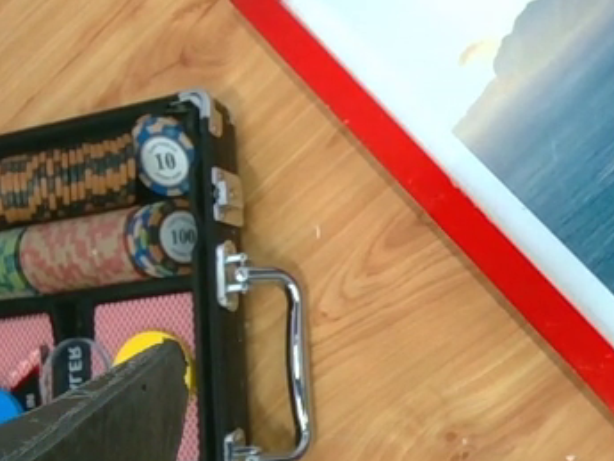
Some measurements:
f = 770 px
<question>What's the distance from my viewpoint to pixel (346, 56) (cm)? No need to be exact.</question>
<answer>42 centimetres</answer>
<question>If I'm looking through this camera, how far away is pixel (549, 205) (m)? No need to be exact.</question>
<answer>0.36 metres</answer>
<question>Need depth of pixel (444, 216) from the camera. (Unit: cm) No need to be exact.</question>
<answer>38 centimetres</answer>
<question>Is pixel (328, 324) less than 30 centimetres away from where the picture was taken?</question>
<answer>No</answer>
